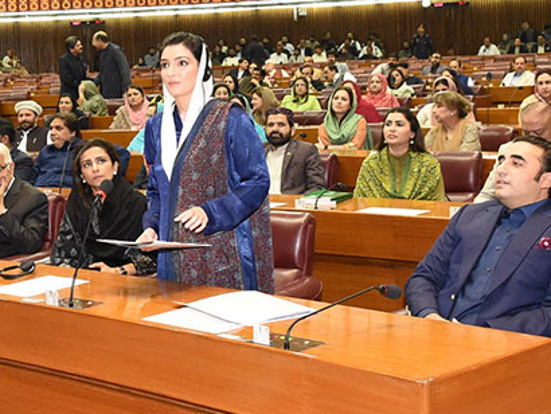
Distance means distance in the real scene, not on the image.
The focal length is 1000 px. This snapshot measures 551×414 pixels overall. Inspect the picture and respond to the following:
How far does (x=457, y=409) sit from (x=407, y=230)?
2.20 m

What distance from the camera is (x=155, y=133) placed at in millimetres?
2729

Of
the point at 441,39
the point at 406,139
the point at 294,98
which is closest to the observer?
the point at 406,139

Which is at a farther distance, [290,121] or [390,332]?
[290,121]

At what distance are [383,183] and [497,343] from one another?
3.00 metres

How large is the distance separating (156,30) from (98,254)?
18205 mm

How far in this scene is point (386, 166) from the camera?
478 centimetres

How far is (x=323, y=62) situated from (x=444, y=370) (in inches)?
616

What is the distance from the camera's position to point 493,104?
10.7 m

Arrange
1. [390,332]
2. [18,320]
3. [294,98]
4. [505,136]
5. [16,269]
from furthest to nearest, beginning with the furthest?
[294,98], [505,136], [16,269], [18,320], [390,332]

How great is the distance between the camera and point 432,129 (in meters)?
6.05

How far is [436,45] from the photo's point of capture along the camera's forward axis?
2028 cm

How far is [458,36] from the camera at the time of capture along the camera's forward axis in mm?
20007

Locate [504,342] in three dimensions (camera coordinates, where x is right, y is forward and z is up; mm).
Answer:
(419, 1815, -247)

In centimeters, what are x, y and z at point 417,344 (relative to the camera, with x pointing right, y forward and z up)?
(26, 182, -25)

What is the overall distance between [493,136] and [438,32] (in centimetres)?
1449

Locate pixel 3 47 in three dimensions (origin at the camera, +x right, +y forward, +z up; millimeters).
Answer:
(-6011, 22185, 3523)

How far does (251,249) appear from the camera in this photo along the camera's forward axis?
8.77ft

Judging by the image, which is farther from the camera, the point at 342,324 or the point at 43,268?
the point at 43,268

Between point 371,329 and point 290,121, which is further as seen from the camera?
point 290,121

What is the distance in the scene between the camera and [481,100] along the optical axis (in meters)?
10.3

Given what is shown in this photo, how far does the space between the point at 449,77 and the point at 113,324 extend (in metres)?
5.57

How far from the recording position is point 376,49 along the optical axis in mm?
18061
